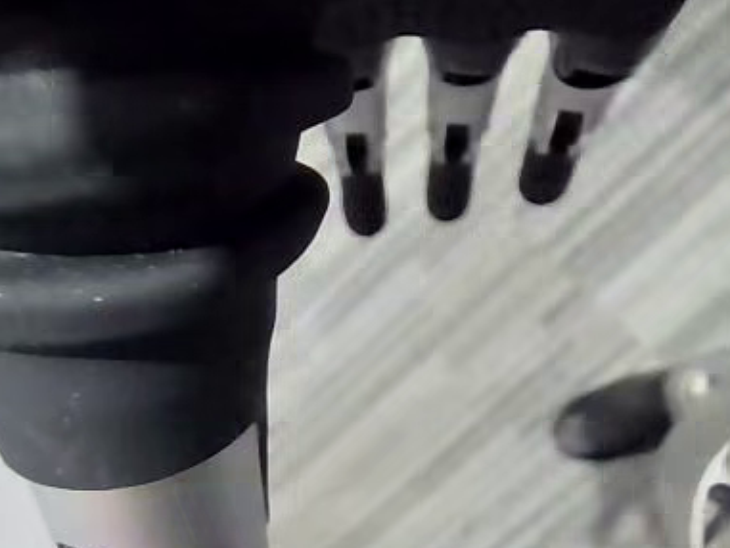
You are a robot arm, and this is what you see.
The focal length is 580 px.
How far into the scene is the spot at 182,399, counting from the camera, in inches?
~2.5 in
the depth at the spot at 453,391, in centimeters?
~58.4 cm
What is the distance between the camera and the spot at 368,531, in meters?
~0.593 m
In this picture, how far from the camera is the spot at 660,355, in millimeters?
~513 mm
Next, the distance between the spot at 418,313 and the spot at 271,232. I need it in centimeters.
~55.2 cm
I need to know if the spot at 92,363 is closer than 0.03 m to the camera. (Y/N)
N
